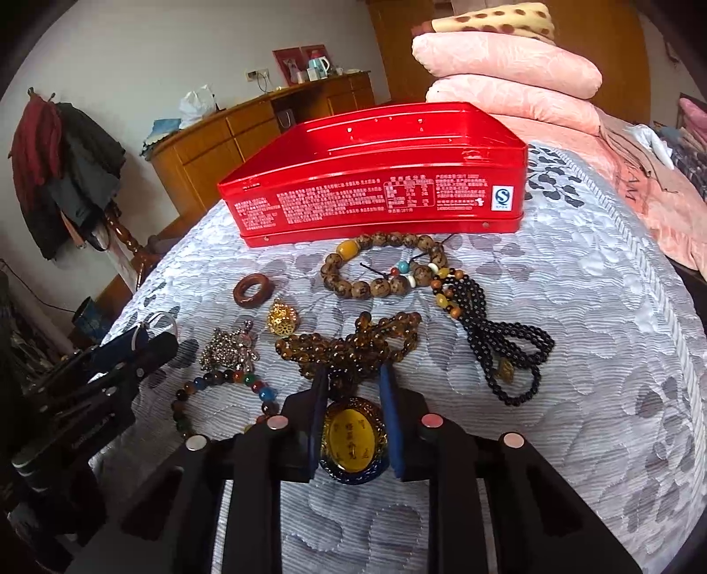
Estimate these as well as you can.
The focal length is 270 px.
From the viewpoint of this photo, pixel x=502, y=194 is 15.5 cm away.
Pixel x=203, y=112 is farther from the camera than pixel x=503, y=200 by 99.1 cm.
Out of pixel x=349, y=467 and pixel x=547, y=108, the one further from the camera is pixel x=547, y=108.
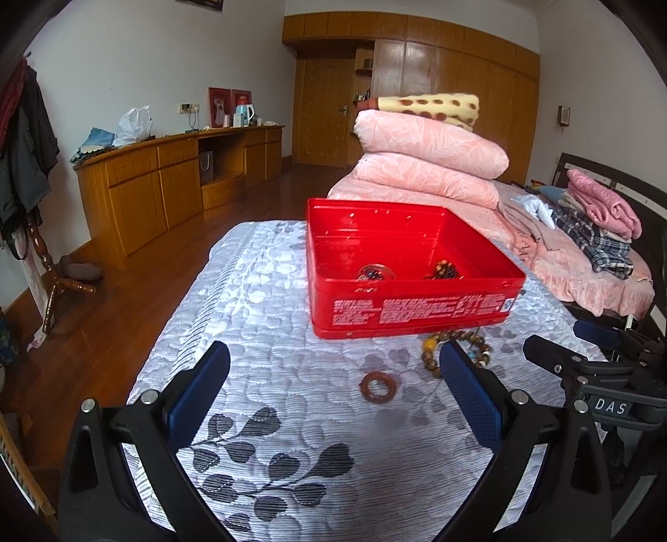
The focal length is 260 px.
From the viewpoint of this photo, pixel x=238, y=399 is 17.3 cm away.
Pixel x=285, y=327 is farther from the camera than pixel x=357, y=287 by 3.9 cm.
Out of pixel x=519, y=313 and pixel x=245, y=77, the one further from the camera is pixel x=245, y=77.
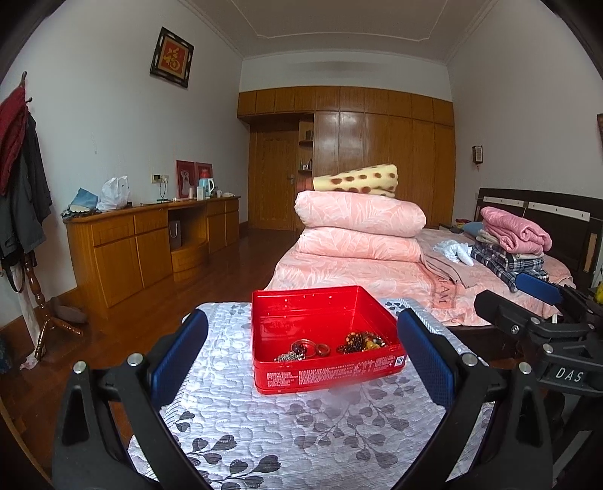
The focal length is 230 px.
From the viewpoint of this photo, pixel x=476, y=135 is 222.0 cm away.
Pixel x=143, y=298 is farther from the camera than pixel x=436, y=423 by 118.6 cm.
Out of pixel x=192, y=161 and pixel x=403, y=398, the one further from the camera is pixel x=192, y=161.
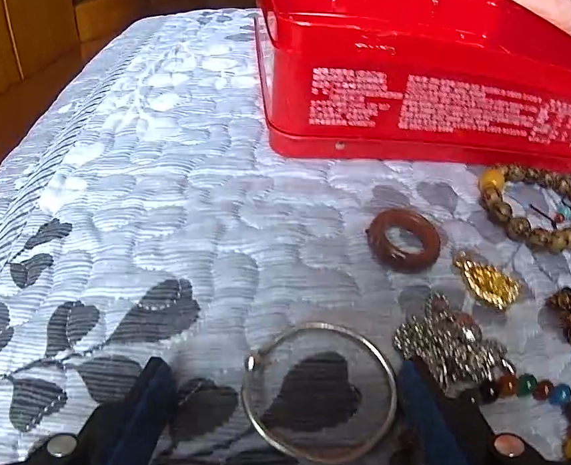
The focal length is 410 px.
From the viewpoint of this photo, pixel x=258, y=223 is 16.4 cm away.
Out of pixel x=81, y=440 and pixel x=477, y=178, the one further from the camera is pixel x=477, y=178.
